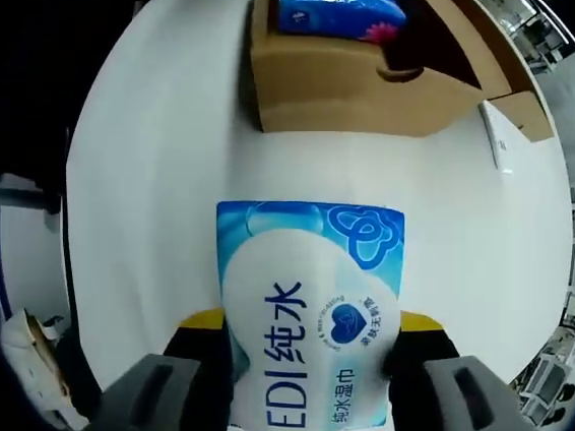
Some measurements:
(1) Depth of pixel column 312, row 80 minus depth of pixel column 340, row 268, in millimetres? Tell me briefly.
Solution: by 30 mm
(2) For this image, determine the depth of pixel column 457, row 347. [millimetres] Tell me briefly.
Solution: 158 mm, roughly.
(3) What's the distance from my viewpoint to pixel column 285, row 359, in millimetres? Tell me briefly.
Solution: 67 mm, roughly.
(4) Between pixel column 342, row 287 and pixel column 208, row 315, what's closest to the camera? Answer in a sentence.
Solution: Pixel column 342, row 287 is nearer.
(5) Distance between pixel column 340, row 268 and pixel column 285, row 359 please
[millimetres] Tell me briefly.
Solution: roughly 40 mm
(6) How far does pixel column 434, row 108 lie from the point of view of this shot, in millimetres? Answer in a sentence.
Solution: It's 111 mm away.
